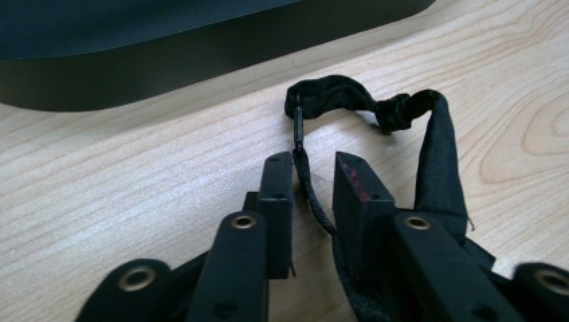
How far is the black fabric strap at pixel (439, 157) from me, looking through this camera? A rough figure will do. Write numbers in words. Nine centimetres
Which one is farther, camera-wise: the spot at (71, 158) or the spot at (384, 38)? The spot at (384, 38)
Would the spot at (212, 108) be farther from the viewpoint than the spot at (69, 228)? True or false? True
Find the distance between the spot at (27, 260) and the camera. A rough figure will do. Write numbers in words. Ten centimetres
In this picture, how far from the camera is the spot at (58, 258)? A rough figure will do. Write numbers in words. Ten centimetres
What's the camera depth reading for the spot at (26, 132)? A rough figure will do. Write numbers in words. Eleven centimetres
